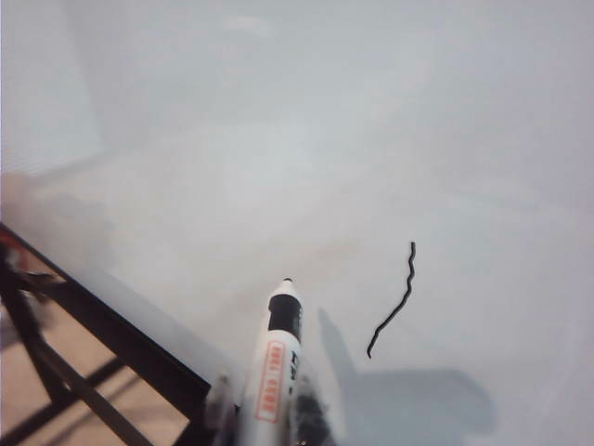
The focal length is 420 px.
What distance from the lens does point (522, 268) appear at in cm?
17.4

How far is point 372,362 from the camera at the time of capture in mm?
254

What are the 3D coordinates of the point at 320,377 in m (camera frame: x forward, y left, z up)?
(0.294, -0.013, -0.108)

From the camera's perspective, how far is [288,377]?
0.358ft

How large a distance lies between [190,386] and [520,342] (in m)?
0.352

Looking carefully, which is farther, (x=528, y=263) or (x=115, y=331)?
(x=115, y=331)

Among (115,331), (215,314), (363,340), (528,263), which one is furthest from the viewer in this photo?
(115,331)

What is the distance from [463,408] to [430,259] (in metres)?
0.088

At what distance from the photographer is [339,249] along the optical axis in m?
0.234

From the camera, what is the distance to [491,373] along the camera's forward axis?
204mm

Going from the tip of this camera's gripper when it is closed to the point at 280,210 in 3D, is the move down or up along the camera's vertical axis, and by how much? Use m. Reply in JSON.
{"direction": "up", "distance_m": 0.044}

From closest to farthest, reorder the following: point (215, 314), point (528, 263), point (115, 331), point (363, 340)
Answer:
point (528, 263) → point (363, 340) → point (215, 314) → point (115, 331)

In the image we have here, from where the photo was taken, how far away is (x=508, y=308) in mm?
184

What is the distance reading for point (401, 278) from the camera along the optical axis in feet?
0.702

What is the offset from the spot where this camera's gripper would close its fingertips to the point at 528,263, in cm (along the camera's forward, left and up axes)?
(7.6, -10.1, 2.0)

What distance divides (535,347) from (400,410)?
0.342 ft

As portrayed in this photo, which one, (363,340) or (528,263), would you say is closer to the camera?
(528,263)

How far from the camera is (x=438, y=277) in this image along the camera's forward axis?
19.9 cm

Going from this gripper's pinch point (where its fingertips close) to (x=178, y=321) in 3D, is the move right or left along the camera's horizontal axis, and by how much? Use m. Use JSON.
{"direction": "left", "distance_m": 0.106}

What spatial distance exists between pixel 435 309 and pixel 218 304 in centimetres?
18.7

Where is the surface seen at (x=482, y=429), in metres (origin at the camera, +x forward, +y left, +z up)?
(0.223, -0.094, -0.109)

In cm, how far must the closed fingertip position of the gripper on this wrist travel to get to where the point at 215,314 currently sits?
26.2

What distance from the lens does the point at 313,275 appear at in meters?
0.254

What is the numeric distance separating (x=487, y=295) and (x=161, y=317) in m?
0.319

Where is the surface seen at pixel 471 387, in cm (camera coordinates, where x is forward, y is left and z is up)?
(21.5, -8.6, -8.4)

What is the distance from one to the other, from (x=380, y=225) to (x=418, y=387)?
9.9 cm

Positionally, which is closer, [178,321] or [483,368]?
[483,368]
